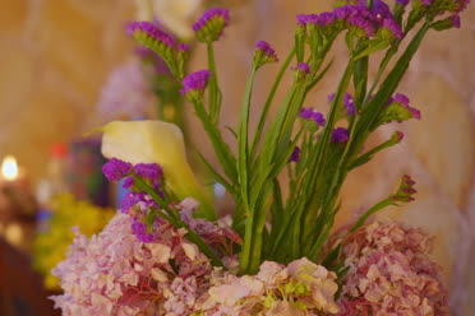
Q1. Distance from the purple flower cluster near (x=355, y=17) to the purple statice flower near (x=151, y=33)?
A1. Around 6.7in

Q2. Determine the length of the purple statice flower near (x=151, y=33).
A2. Around 1.6in

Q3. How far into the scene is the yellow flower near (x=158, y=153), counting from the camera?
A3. Around 33.2in

